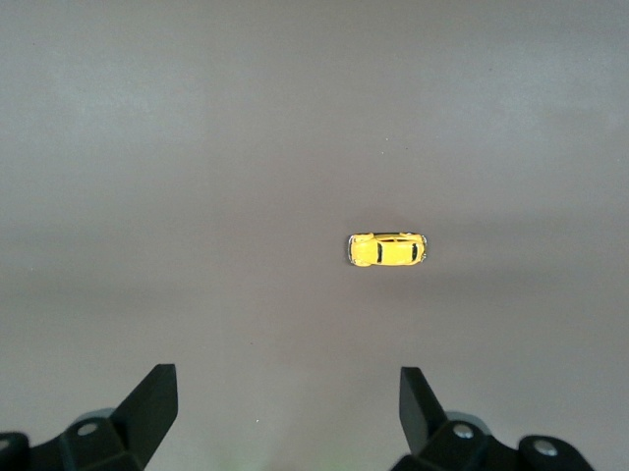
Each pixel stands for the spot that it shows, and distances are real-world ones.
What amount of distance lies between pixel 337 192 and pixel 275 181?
9.0 cm

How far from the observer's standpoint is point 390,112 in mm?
522

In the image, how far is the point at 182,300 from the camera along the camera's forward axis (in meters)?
0.578

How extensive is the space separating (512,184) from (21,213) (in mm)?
711

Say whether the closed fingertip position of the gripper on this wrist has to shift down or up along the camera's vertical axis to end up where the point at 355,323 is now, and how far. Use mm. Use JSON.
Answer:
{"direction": "down", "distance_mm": 75}

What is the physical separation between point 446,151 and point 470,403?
1.365 ft

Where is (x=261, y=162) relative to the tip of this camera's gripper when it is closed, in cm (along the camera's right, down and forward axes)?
(-6.6, -16.4, 36.9)

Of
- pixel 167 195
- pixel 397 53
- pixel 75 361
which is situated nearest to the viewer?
pixel 397 53

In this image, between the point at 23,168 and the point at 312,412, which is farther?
the point at 312,412

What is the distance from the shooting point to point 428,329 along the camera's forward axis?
0.598 meters

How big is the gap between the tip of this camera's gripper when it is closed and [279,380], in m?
0.483

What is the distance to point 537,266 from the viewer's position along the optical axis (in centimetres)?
57.7

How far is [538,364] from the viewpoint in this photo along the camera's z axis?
61.4cm

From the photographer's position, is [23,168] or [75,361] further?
[75,361]

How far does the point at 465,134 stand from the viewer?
20.89 inches

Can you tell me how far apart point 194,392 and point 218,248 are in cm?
24.9

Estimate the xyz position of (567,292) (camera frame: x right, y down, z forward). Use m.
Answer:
(0.390, 0.087, 0.587)

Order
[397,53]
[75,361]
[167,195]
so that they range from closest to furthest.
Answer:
1. [397,53]
2. [167,195]
3. [75,361]

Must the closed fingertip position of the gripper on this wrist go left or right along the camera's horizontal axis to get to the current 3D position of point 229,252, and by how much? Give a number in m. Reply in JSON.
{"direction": "left", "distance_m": 0.118}

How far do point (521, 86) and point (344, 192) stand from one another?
0.924ft

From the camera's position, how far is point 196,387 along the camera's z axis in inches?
24.09

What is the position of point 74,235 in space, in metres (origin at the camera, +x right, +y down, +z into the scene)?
(-0.355, -0.002, 0.551)

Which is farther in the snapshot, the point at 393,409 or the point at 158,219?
the point at 393,409

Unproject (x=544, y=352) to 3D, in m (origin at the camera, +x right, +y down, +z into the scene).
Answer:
(0.369, 0.187, 0.609)

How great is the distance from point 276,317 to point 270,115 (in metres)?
0.299

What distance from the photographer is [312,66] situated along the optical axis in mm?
506

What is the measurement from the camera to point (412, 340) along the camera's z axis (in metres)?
0.601
